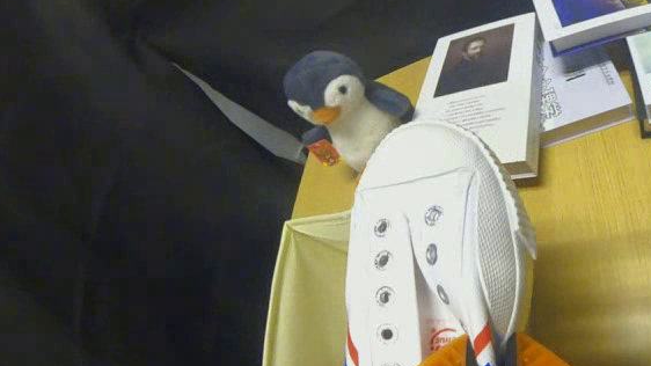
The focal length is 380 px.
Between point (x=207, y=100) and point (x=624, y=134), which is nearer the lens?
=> Point (x=624, y=134).
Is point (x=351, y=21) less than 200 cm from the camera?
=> Yes.
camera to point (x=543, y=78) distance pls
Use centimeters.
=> Around 40.5 cm.
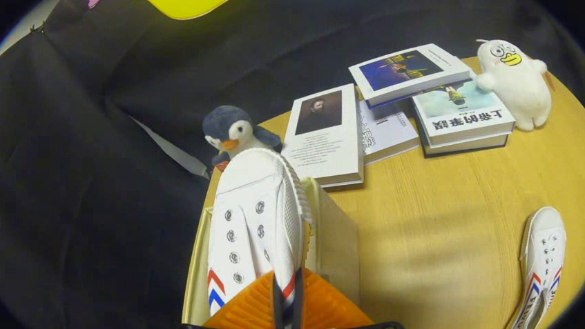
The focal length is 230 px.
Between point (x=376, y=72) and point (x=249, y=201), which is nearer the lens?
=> Point (x=249, y=201).
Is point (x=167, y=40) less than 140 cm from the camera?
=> Yes.
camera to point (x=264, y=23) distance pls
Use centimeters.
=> Around 52.1 cm.
